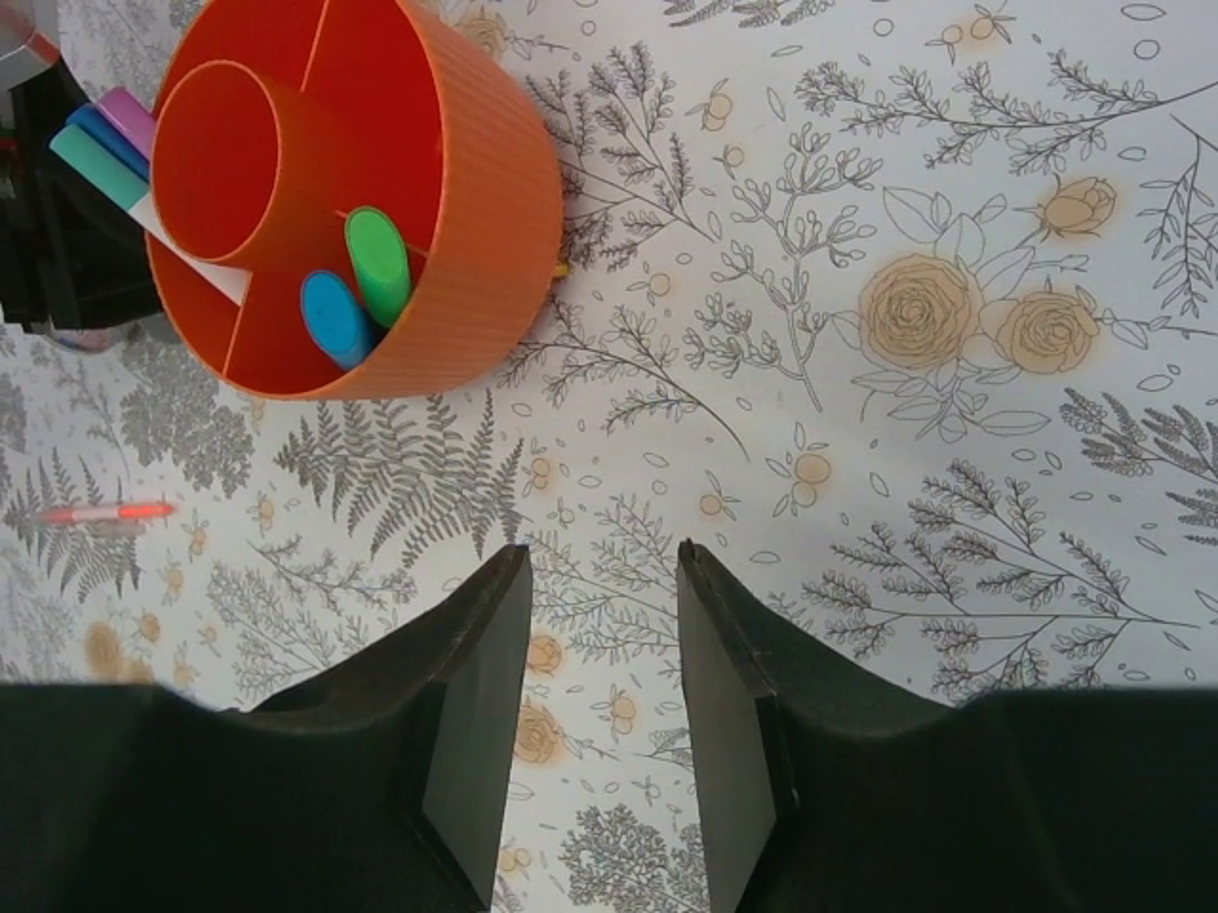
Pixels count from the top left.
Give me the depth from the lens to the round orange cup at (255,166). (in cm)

~26.8 cm.

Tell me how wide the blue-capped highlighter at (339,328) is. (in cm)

~1.7 cm.

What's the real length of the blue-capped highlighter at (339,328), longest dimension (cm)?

~2.9 cm.

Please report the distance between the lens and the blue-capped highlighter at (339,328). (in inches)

~8.7 in.

